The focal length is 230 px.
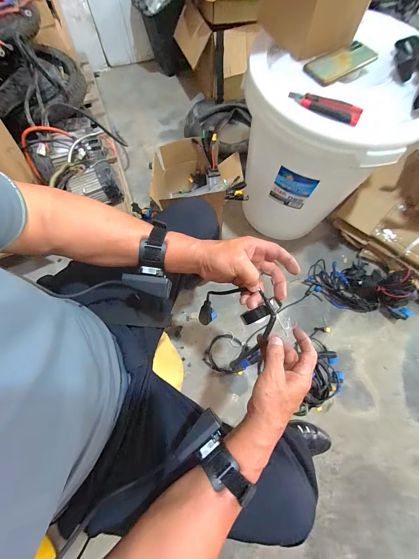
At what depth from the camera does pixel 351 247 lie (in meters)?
0.98

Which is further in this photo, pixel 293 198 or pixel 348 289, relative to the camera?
pixel 348 289

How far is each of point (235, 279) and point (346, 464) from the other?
2.605ft

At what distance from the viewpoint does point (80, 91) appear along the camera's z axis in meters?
0.85

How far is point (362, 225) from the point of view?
0.88 metres

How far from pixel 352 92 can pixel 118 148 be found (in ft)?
3.06

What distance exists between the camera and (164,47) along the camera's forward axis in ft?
3.94

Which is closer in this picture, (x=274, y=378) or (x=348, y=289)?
(x=274, y=378)

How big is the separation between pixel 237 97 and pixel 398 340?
1.25 meters

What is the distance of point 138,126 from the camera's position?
1200mm

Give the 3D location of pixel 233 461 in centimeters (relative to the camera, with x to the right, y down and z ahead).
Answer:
(2.9, 21.8, 28.1)

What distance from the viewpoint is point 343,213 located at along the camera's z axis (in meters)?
0.91

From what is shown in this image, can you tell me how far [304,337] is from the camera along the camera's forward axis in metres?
0.36

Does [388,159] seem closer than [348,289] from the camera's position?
Yes

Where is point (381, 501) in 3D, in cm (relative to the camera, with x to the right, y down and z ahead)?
(53.4, 69.0, 73.0)

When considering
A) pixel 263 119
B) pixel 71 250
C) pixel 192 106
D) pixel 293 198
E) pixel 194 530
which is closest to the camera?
pixel 194 530

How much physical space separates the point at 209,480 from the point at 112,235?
1.055ft

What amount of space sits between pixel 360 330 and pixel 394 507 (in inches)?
20.88

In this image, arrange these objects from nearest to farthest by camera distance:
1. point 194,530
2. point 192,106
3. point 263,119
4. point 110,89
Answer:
point 194,530
point 263,119
point 192,106
point 110,89

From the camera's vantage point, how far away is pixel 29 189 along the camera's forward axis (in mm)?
281

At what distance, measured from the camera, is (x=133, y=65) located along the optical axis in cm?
130.5

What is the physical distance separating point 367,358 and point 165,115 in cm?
141.5

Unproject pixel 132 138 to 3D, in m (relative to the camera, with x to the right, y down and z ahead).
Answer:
(-0.387, -0.707, 1.176)
